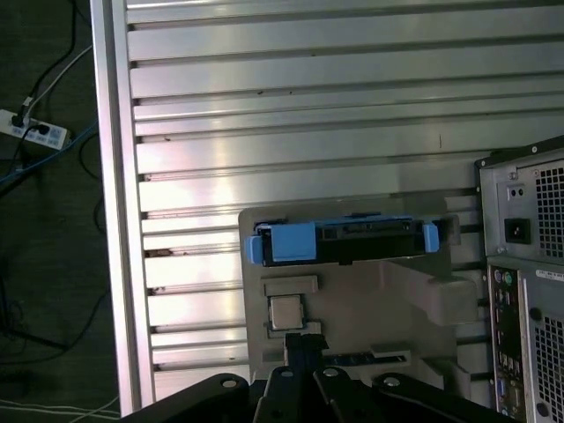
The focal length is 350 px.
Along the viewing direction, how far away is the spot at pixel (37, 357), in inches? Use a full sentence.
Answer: The spot at pixel (37, 357) lies at roughly 46.3 in from the camera.
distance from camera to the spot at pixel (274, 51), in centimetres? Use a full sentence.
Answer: The camera is separated from the spot at pixel (274, 51) by 37.1 cm.
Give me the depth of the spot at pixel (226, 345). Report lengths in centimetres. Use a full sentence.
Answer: Relative to the camera, the spot at pixel (226, 345) sits at a depth of 36.6 cm.
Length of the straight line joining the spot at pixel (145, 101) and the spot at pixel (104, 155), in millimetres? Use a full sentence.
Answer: The distance separating the spot at pixel (145, 101) and the spot at pixel (104, 155) is roughly 71 mm.
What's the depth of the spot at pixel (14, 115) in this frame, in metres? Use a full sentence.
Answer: From the lens, the spot at pixel (14, 115) is about 1.162 m away.
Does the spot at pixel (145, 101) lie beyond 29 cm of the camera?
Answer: Yep
